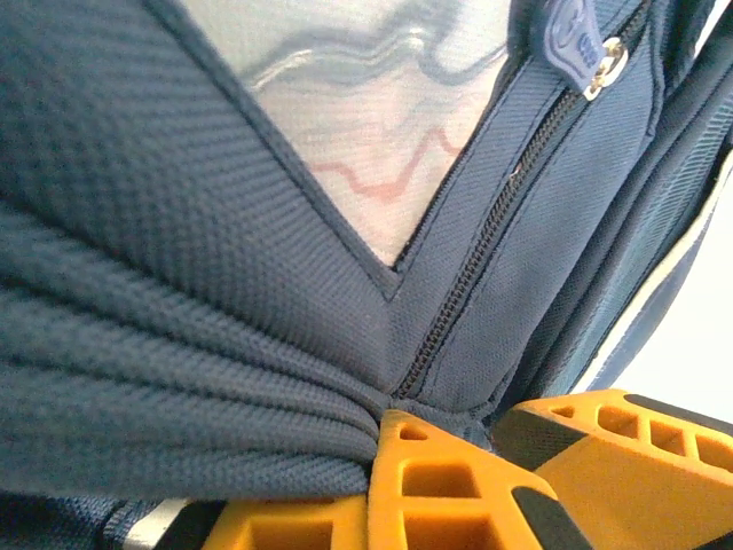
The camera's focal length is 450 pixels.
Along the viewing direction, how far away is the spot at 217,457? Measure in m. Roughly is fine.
approx. 0.05 meters
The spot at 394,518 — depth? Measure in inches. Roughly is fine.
approx. 2 inches
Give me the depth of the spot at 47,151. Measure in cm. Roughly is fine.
approx. 4 centimeters
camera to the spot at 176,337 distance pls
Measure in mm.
approx. 51 millimeters
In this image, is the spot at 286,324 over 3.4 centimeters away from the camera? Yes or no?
yes
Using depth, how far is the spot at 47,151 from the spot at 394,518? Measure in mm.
approx. 55 millimeters
